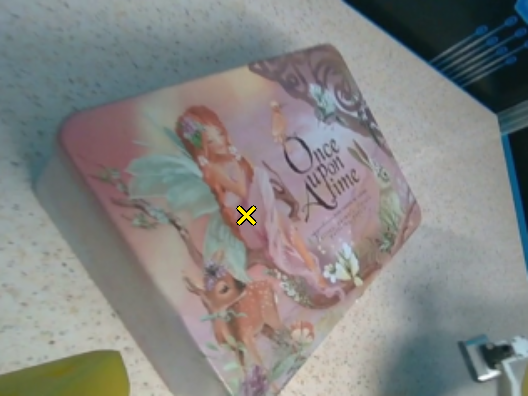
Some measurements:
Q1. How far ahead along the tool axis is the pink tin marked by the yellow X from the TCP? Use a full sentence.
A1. Along where the gripper points, the separation between its tips and the pink tin marked by the yellow X is 15 cm.

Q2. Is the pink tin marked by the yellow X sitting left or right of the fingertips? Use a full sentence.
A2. From the hand's current position, the pink tin marked by the yellow X is to the left.

